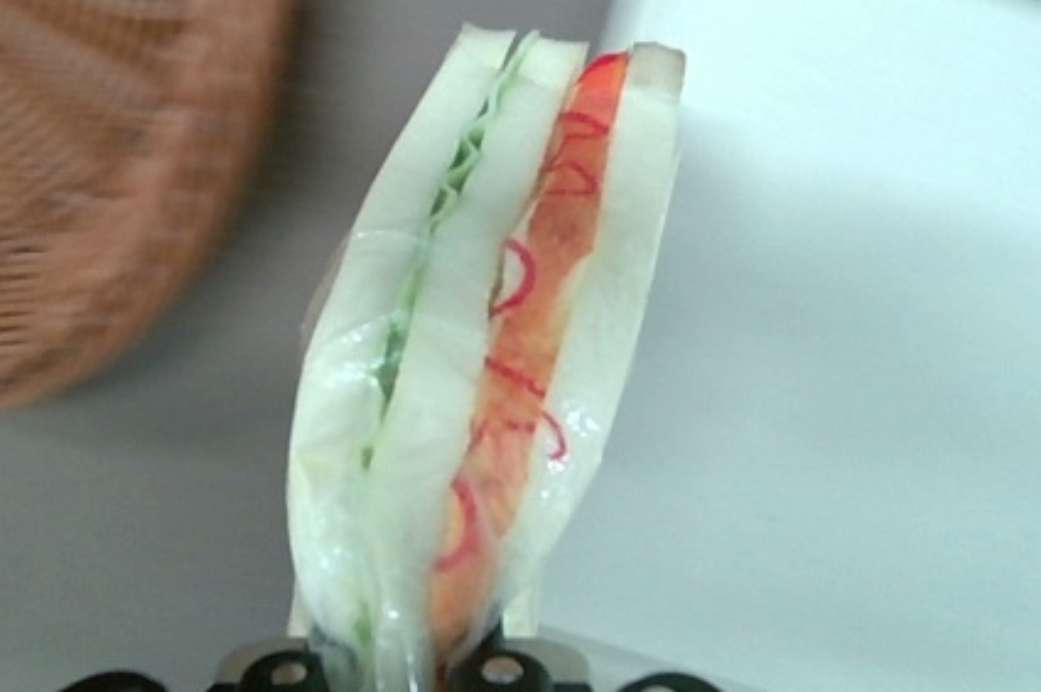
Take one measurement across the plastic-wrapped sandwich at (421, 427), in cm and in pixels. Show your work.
Actual size ≈ 4.5 cm
Edge pixels: (300, 387), (587, 482)
Apparent size = √((587 - 300)² + (482 - 387)²) = 302 px
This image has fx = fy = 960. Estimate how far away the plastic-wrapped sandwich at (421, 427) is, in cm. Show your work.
Distance from the camera = focal length × actual size / apparent size = 960 × 4.5 / 302 = 14.3 cm
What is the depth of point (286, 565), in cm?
34.7
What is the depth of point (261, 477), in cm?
33.7
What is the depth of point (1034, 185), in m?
0.27
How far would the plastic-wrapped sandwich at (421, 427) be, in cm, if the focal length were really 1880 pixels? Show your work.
Distance from the camera = focal length × actual size / apparent size = 1880 × 4.5 / 302 = 28.0 cm
